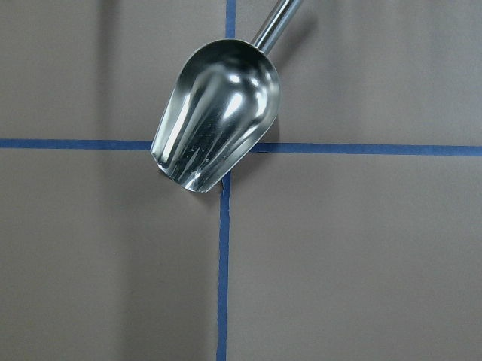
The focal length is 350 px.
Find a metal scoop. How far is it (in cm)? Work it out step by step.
Position in the image: (223, 104)
Edge pixels: (183, 68), (278, 108)
Size in the image = sqrt((278 - 183)^2 + (108 - 68)^2) = 103 px
Physical size: about 9.6 cm
Distance = focal length * physical size / size in the image = 350 * 9.6 / 103 = 32.6 cm
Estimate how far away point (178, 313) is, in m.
0.35
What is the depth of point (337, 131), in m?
0.35
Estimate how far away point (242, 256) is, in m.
0.35
